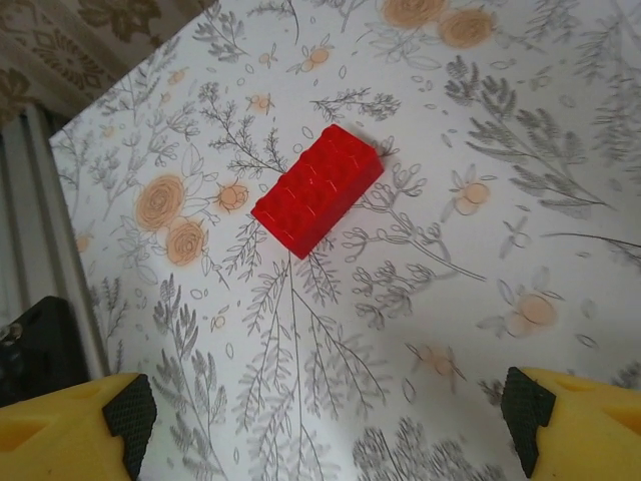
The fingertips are 8.0 centimetres off the table.
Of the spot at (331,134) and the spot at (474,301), the spot at (474,301) is lower.
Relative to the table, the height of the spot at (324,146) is 2.1 centimetres.
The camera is 17.5 centimetres above the table.
